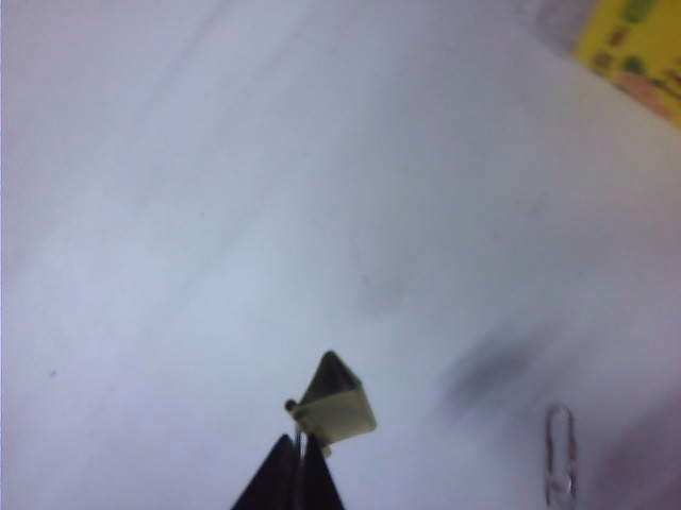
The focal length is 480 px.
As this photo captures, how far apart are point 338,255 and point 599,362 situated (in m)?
0.082

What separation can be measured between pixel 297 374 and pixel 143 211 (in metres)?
0.081

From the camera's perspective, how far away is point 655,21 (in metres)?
0.108

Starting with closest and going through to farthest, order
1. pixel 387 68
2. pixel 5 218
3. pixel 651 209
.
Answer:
pixel 651 209
pixel 387 68
pixel 5 218

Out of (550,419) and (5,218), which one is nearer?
(550,419)

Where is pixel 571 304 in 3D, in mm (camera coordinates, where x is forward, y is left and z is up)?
(139, -65, -15)

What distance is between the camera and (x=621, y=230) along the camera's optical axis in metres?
0.138

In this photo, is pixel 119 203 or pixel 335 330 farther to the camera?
pixel 119 203

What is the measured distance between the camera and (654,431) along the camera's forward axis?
0.432 ft

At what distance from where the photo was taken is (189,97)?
0.175m

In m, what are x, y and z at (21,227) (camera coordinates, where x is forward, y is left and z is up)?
(0.187, 0.125, 0.010)

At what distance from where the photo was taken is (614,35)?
0.124 meters

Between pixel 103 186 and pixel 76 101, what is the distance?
0.120 ft

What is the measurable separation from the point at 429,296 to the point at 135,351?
0.104 metres

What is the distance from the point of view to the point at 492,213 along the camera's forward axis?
0.147 meters

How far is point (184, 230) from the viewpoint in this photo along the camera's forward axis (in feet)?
0.560

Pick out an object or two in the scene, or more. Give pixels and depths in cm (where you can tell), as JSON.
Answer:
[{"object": "wire paper clip", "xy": [559, 451]}, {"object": "white table", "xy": [212, 213], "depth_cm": 16.9}]

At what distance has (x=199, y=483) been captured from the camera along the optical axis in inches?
6.36
